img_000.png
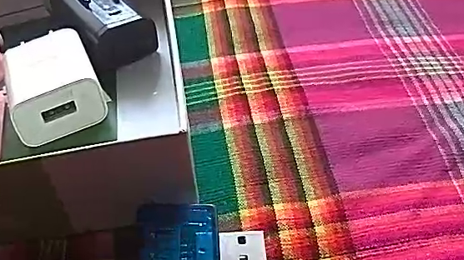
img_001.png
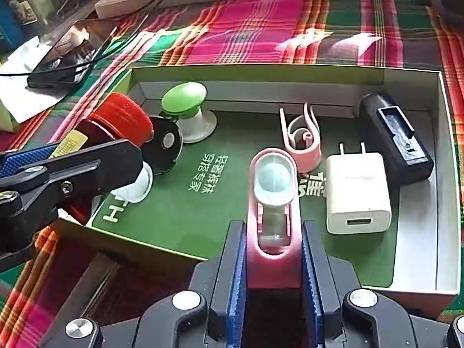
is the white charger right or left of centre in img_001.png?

right

